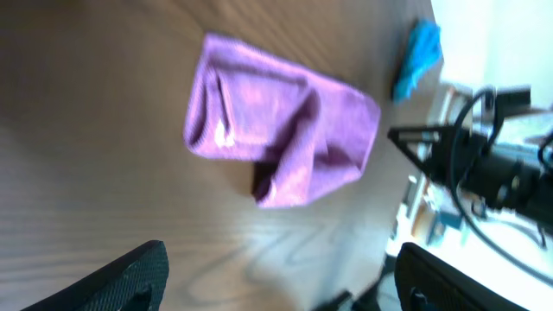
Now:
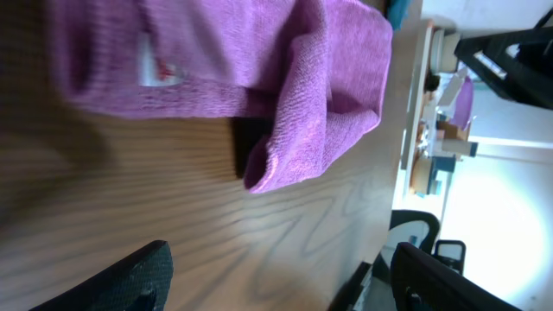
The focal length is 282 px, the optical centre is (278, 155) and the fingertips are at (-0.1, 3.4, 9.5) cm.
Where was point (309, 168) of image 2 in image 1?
[298, 199]
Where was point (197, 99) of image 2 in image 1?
[239, 151]
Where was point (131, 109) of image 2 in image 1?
[210, 154]
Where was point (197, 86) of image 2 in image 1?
[241, 145]
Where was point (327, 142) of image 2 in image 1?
[312, 183]
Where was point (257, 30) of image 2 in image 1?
[277, 116]
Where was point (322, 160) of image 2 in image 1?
[307, 195]
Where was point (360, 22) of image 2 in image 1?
[356, 106]
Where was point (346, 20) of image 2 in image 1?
[345, 103]
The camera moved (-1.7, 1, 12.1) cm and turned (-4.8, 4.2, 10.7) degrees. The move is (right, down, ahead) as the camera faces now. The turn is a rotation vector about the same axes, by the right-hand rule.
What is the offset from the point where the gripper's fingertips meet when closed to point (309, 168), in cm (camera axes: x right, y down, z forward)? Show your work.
Match in image 1: (298, 199)
Lens distortion: small
Without the rotation = (298, 199) rotated by (4.8, -4.2, -10.7) degrees = (283, 173)
Shift in x = 283 - 309 = -26 px
Pixels from centre = 283 - 278 = 5 px
Depth = (focal length * move right - pixels from centre * move ahead) / shift = (282 * (-1.7) - 5 * 12.1) / (-26) = (-479.4 - 60.5) / (-26) = -539.9 / (-26) = 20.8 cm
Right of the camera = (x - centre x) * depth / focal length = (309 - 278) * 20.8 / 282 = 2.3 cm
Down from the camera = (y - centre y) * depth / focal length = (168 - 155) * 20.8 / 282 = 1.0 cm
Offset = (right, down, depth) - fingertips = (2.3, 1.0, 20.8) - (-0.1, 3.4, 9.5) = (2.4, -2.4, 11.3) cm
Between the fingers? no
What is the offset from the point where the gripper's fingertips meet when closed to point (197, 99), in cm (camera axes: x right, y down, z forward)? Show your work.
Match in image 1: (239, 151)
Lens distortion: small
Without the rotation = (239, 151) rotated by (4.8, -4.2, -10.7) degrees = (215, 137)
Shift in y = 137 - 99 = 38 px
Pixels from centre = 137 - 155 = -18 px
Depth = (focal length * move down - pixels from centre * move ahead) / shift = (282 * 1 - (-18) * 12.1) / 38 = (282 - (-217.8)) / 38 = 499.8 / 38 = 13.2 cm
Right of the camera = (x - centre x) * depth / focal length = (197 - 278) * 13.2 / 282 = -3.8 cm
Down from the camera = (y - centre y) * depth / focal length = (99 - 155) * 13.2 / 282 = -2.6 cm
Offset = (right, down, depth) - fingertips = (-3.8, -2.6, 13.2) - (-0.1, 3.4, 9.5) = (-3.7, -6.0, 3.7) cm
Between the fingers? no
